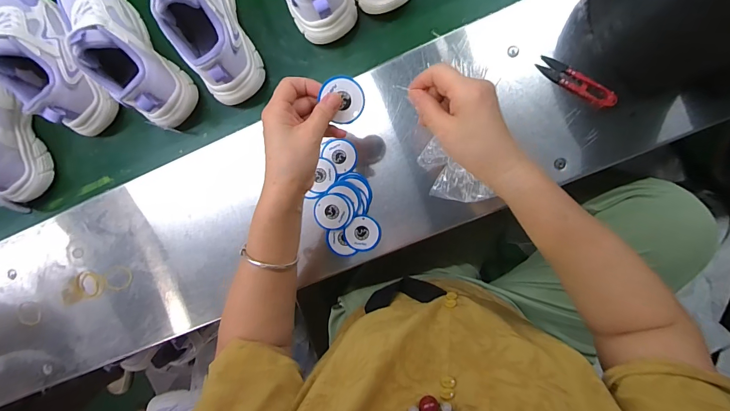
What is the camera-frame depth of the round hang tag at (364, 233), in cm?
47.8
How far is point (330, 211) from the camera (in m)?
0.472
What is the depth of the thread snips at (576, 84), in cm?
44.3
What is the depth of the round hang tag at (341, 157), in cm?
48.0
